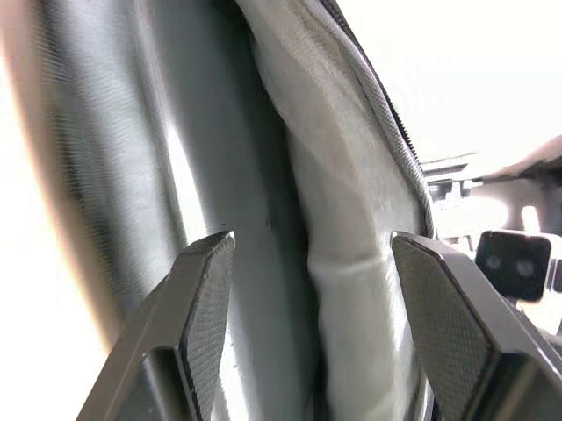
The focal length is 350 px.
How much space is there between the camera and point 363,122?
0.126 metres

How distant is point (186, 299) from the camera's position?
68mm

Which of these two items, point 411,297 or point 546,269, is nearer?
point 411,297

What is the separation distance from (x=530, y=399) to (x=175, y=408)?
0.201 feet

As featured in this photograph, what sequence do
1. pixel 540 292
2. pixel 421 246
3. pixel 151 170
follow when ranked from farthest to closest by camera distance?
pixel 540 292, pixel 151 170, pixel 421 246

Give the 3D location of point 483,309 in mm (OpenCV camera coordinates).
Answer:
(38, 19, 64)

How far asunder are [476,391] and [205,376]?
0.052m

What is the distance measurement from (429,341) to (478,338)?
0.020 meters

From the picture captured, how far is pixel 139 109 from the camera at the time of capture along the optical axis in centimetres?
12.3

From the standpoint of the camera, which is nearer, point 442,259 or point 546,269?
point 442,259

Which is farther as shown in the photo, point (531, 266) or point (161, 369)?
point (531, 266)

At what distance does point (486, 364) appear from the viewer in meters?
0.059

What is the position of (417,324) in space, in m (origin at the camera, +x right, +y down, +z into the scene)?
(0.035, 0.029, 0.087)

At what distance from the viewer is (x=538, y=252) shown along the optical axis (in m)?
0.205

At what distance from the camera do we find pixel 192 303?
6.7 cm

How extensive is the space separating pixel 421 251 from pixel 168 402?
64 mm

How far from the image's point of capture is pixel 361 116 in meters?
0.125

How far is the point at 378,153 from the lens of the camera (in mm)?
128

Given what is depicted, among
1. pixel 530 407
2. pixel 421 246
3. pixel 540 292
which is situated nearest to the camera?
pixel 530 407

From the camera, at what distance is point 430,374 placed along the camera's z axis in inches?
3.16

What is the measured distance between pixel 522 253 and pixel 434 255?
0.175 m

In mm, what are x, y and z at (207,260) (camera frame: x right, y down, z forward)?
(-16, 12, 78)
